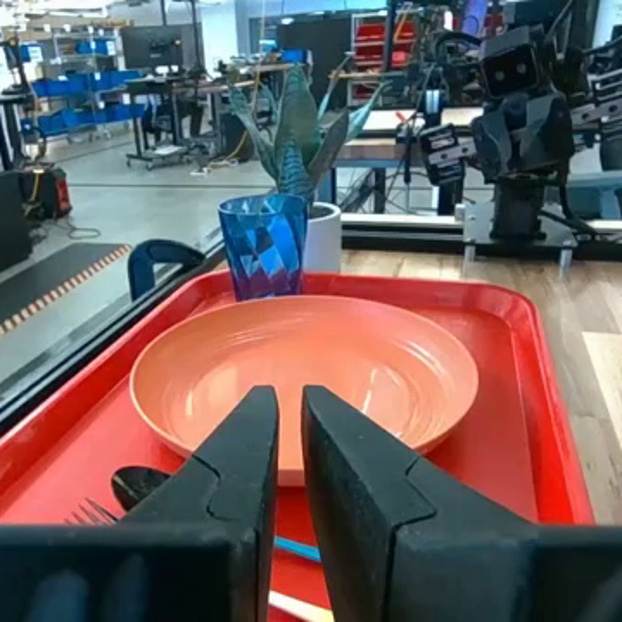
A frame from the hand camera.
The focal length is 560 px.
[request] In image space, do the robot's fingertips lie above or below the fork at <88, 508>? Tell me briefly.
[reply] The robot's fingertips appear above the fork at <88, 508> in the picture.
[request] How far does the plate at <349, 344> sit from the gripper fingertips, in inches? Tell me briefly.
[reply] The plate at <349, 344> lies roughly 15.2 in from the fingertips.
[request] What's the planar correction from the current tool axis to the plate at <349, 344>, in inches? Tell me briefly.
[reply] Shift 3.2 in right and 5.3 in down.
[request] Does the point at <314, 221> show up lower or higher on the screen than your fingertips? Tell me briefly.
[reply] In the image, the point at <314, 221> appears higher than the fingertips.
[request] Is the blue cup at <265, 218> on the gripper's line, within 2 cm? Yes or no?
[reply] no
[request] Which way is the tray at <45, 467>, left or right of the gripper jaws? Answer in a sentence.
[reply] To reach the tray at <45, 467>, the hand has to go left.
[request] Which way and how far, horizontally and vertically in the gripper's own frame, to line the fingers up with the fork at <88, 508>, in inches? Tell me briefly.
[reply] It's 4.1 in left and 6.7 in down.
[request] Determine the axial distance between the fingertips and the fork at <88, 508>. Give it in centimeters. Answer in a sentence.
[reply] Projected onto the approach axis, the distance from the fingertips to the fork at <88, 508> comes to 18.1 cm.
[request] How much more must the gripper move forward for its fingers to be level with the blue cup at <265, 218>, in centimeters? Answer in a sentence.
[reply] The approach depth from the fingertips to the blue cup at <265, 218> is about 41.6 cm.
